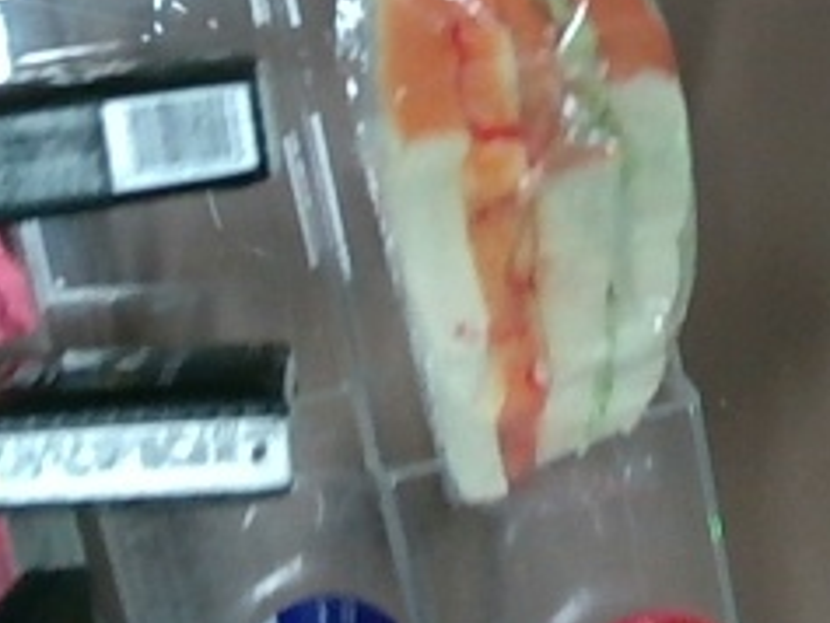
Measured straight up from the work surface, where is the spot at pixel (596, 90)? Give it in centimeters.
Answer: 24.8
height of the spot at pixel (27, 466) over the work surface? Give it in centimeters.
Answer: 14.4
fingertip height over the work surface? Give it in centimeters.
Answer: 31.3
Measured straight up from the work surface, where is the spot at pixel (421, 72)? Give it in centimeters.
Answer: 23.6
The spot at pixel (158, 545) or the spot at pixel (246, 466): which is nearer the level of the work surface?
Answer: spot at pixel (158, 545)
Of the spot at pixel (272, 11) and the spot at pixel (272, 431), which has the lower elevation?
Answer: spot at pixel (272, 11)
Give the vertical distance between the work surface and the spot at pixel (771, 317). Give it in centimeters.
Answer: 0.0
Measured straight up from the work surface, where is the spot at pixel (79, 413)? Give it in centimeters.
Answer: 14.0
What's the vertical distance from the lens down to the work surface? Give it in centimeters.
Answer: 45.7
